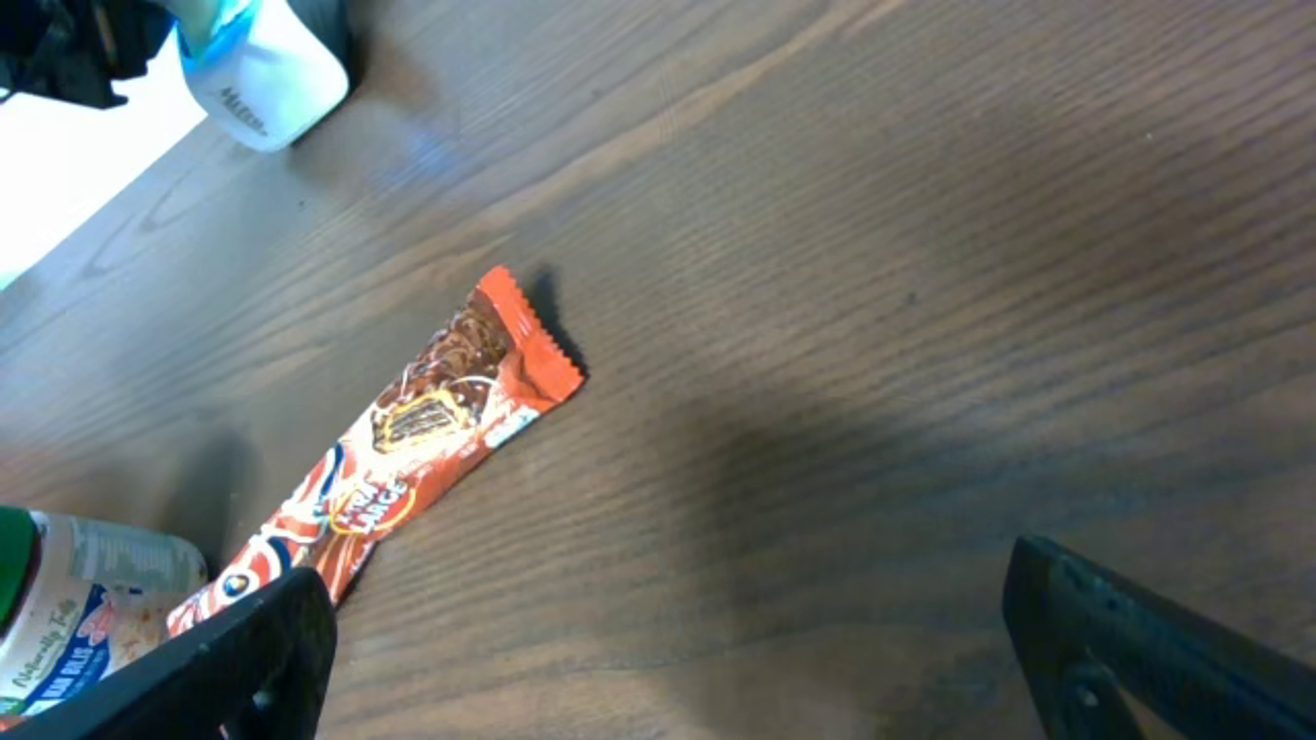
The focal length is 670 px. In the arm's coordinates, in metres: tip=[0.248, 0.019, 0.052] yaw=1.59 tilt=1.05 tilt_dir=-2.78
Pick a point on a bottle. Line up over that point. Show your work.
Bottle: pixel (97, 576)
Spot straight below the gripper: (799, 660)
Offset right in the image ≈ -0.241 m
Offset up in the image ≈ 0.035 m
Image right, in the arm's axes = (cos(yaw), sin(yaw)) = (cos(1.59), sin(1.59)) = (-0.019, 1.000)
Image up, in the arm's axes = (-sin(yaw), cos(yaw)) = (-1.000, -0.019)
Move = offset right * image right + offset up * image up = -0.241 * (-0.019, 1.000) + 0.035 * (-1.000, -0.019) = (-0.030, -0.242) m
Target = tip + move = (0.248, 0.019) + (-0.030, -0.242) = (0.218, -0.223) m
Distance to move = sqrt((-0.030)^2 + (-0.242)^2) = 0.244 m
Lined up already (within 0.02 m)? 0.244 >= 0.02, so no
